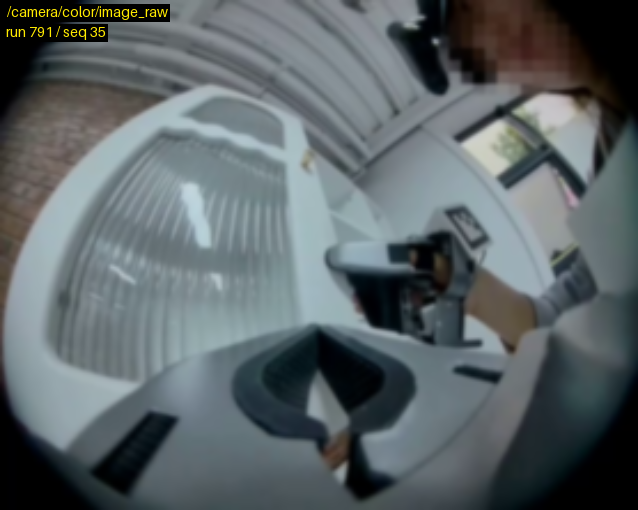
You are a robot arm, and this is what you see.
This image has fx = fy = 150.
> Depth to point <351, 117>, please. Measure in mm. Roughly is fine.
Around 1146 mm.
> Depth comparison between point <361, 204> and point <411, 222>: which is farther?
I think point <411, 222>.
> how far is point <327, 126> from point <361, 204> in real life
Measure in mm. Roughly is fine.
Around 789 mm, point to point.
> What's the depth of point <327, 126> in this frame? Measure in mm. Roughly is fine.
The depth is 929 mm.
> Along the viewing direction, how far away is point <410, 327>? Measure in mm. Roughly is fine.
Somewhere near 149 mm.
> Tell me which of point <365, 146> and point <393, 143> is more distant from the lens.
The more distant is point <393, 143>.
